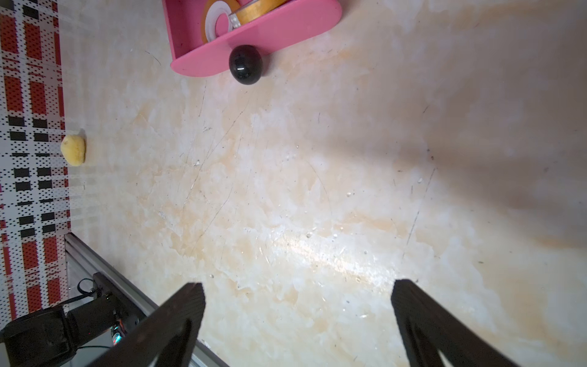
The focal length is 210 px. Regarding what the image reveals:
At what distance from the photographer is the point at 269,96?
0.687 feet

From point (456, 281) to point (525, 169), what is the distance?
0.080 m

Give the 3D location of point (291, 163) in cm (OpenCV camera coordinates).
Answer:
(-0.2, -1.7, 20.3)

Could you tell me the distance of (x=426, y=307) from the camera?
0.078 metres

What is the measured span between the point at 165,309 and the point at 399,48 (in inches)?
7.88

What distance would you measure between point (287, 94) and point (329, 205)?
10.7cm

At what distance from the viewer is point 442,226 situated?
0.484 ft

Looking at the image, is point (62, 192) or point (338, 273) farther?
point (62, 192)

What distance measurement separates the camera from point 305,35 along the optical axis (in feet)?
0.589

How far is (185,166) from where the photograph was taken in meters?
0.286

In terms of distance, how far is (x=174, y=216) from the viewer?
0.306m

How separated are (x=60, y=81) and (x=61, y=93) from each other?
1.07 inches

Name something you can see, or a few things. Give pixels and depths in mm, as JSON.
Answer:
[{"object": "bare pale marble-pattern tabletop", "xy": [317, 190], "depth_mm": 192}]

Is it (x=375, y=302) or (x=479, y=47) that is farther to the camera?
(x=375, y=302)

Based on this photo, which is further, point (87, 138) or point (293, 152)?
point (87, 138)

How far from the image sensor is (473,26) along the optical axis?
0.131 meters

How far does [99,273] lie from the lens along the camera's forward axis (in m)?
0.449

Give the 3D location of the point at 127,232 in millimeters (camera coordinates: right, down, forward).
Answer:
(-312, 89, 384)
